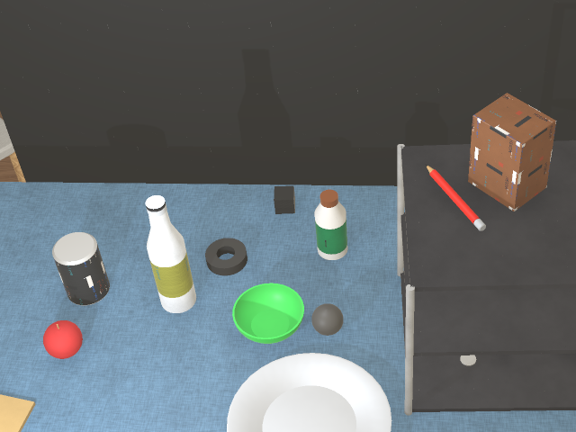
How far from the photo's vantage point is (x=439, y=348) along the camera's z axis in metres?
1.384

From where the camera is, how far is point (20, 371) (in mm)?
1597

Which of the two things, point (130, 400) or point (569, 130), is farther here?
point (569, 130)

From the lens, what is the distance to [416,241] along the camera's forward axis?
1.339 metres

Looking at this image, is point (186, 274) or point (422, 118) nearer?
point (186, 274)

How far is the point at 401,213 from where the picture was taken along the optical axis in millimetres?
1569

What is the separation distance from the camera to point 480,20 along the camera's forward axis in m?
1.748

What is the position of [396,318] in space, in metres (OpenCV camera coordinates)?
(0.176, 0.166, 1.614)

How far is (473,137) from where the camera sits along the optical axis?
4.421 feet

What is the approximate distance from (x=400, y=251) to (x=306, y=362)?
0.803 feet

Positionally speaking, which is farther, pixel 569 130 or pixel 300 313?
pixel 569 130

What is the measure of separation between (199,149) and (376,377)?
0.704m

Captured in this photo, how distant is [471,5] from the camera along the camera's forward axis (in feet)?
5.671

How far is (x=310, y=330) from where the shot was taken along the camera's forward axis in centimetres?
161.0

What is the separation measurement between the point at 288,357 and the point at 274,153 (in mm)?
583

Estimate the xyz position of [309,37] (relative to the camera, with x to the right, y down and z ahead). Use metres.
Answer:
(0.038, -0.324, 1.808)

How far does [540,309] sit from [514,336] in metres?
0.063

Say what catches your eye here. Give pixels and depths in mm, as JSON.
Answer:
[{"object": "box", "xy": [510, 151], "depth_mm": 1302}, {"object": "ball", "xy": [327, 319], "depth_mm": 1565}]
